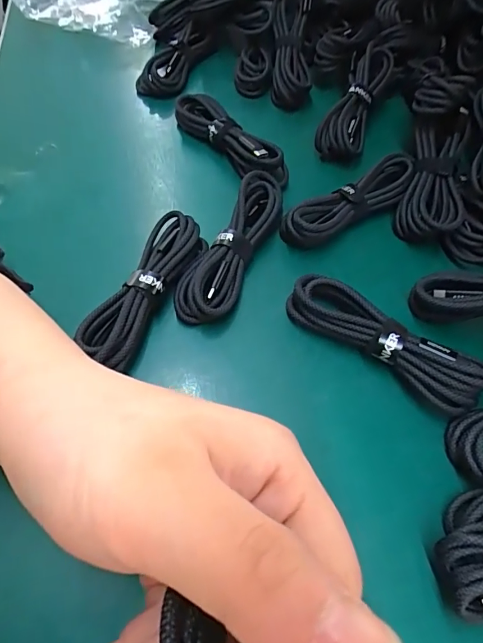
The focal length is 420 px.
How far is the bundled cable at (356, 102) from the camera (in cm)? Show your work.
Edges: (373, 41), (325, 161)
True size ≈ 10.3 cm
Apparent size = √((373 - 325)² + (161 - 41)²) = 129 px
Depth = focal length · true size / apparent size = 420 · 10.3 / 129 = 33.5 cm
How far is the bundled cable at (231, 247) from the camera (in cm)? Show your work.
Edges: (277, 181), (187, 324)
True size ≈ 10.7 cm
Apparent size = √((277 - 187)² + (324 - 181)²) = 169 px
Depth = focal length · true size / apparent size = 420 · 10.7 / 169 = 26.6 cm
